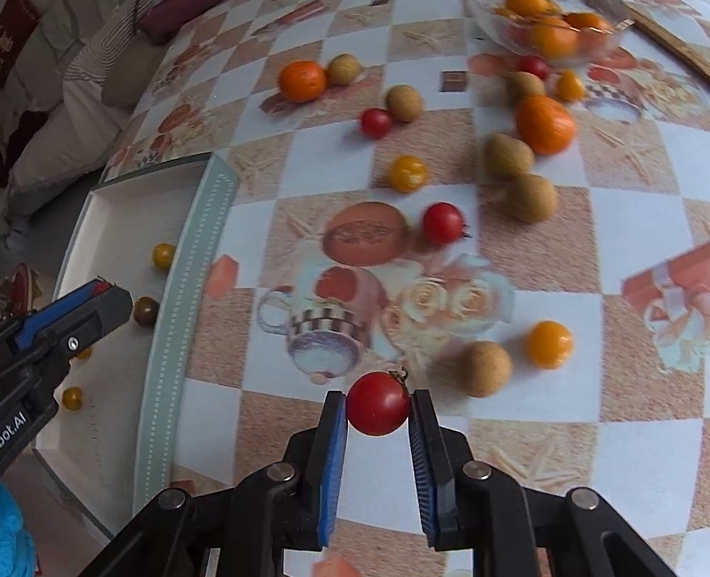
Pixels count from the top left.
which is nearer, point (302, 32) or point (377, 225)
Format: JSON
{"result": "point (377, 225)"}

Which is the far one, point (195, 249) or point (175, 82)? Format: JSON
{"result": "point (175, 82)"}

More than 300 millimetres between the camera and point (457, 554)? Format: JSON
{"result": false}

Which is further into the scene, point (680, 346) or point (112, 366)? Format: JSON
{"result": "point (112, 366)"}

Estimate, in the real 3D scene, the distance from point (112, 366) to point (377, 225). Measure in mm. Format: JSON
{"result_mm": 245}

